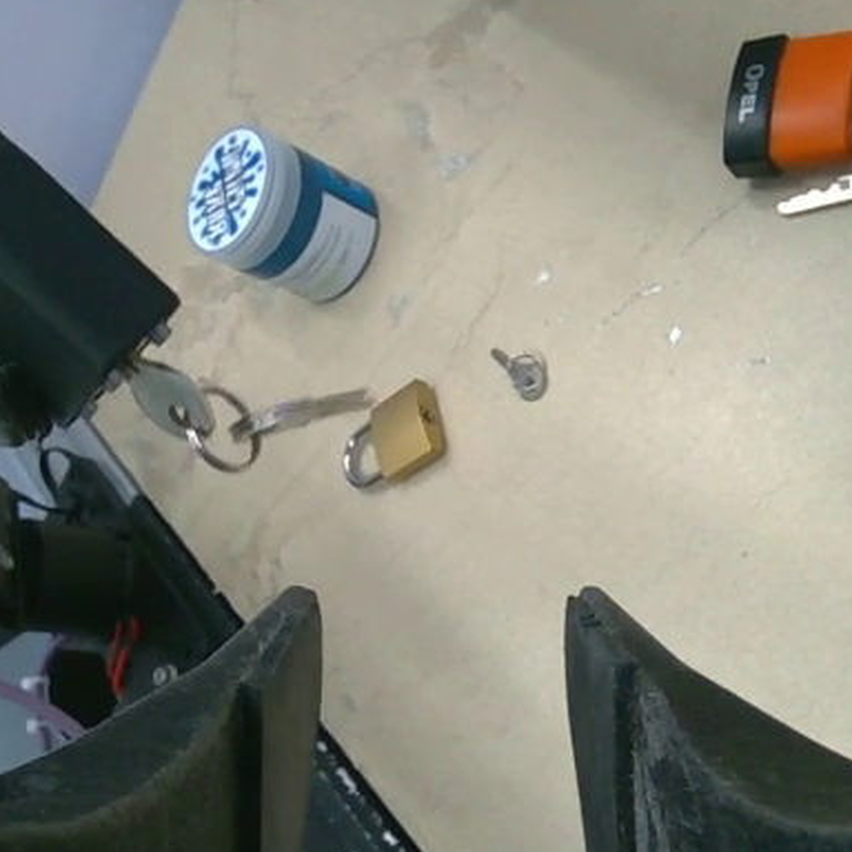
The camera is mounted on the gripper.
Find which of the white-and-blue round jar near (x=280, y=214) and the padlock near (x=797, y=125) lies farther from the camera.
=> the white-and-blue round jar
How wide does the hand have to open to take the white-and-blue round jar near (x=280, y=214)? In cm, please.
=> 6.1 cm
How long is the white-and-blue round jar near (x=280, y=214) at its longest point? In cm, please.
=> 9.2 cm
